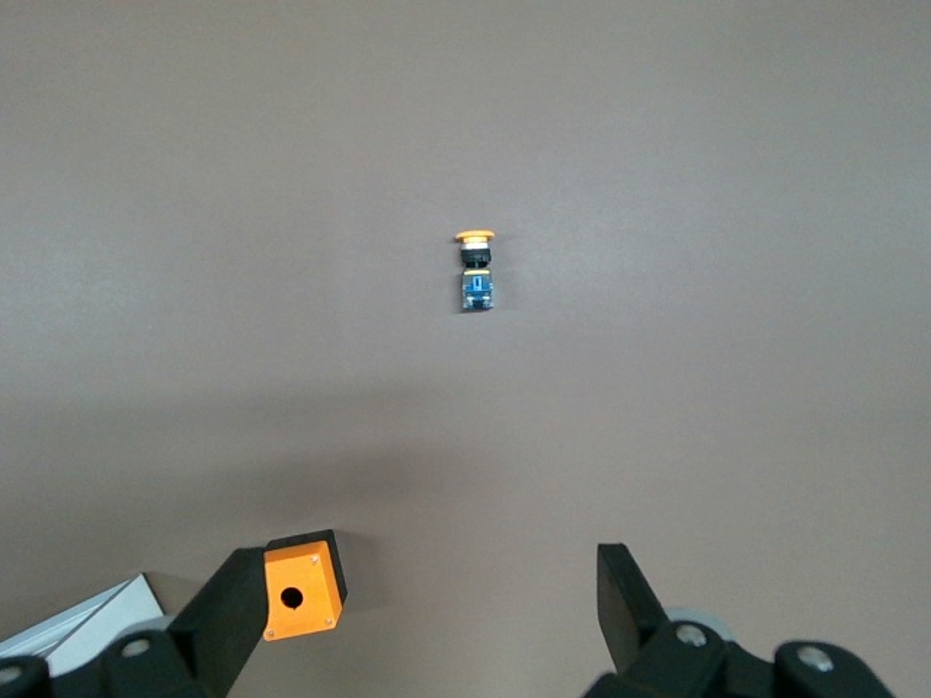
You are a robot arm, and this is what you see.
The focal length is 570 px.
**Question:** How far in front of the end effector tip, along its axis, is the orange-capped button at column 474, row 271 in cm?
**Answer:** Approx. 39.7 cm

**Question:** Horizontal alignment with the orange-capped button at column 474, row 271 requires moving which way, left or right?
**Answer:** Right

**Question:** how much up/down does the arm need to go, in the gripper's own frame, to face the orange-capped button at column 474, row 271 straight on
In cm, please.
**Answer:** Up: 9.2 cm

